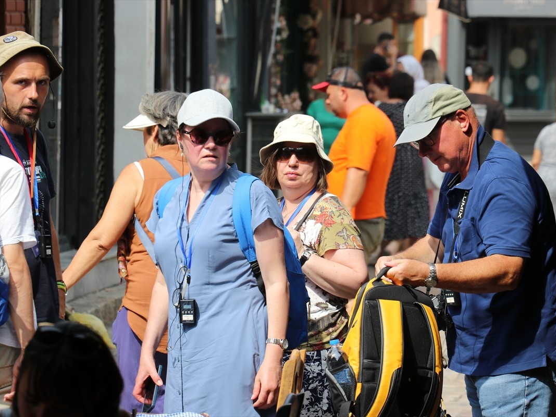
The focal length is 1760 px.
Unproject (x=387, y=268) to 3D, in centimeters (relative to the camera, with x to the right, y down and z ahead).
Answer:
(39, 21, 629)

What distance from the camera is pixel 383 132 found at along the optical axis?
13.1m

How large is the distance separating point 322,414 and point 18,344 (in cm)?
139

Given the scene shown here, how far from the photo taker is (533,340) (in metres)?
6.47

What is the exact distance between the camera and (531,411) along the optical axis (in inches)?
257

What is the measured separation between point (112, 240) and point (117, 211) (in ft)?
0.51

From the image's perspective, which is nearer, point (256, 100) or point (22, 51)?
point (22, 51)

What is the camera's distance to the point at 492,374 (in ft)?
21.4

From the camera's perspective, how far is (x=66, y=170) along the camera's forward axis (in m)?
15.1

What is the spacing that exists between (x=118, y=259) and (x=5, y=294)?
2.36 meters

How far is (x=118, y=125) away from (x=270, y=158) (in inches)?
306

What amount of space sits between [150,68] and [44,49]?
349 inches

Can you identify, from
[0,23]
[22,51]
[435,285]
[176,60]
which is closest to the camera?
[435,285]

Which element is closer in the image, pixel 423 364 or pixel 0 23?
pixel 423 364

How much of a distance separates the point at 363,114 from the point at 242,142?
30.5 ft

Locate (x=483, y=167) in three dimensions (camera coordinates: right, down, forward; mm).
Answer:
(756, -151, 6465)

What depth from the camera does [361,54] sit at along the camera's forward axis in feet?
119

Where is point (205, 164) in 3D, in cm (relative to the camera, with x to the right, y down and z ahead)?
(-27, -16, 644)

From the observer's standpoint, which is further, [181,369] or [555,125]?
[555,125]

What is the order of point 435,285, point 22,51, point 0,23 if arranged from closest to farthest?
point 435,285 < point 22,51 < point 0,23

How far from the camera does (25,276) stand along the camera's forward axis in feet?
20.8

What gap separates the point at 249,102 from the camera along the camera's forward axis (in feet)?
74.1

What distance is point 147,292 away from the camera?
318 inches
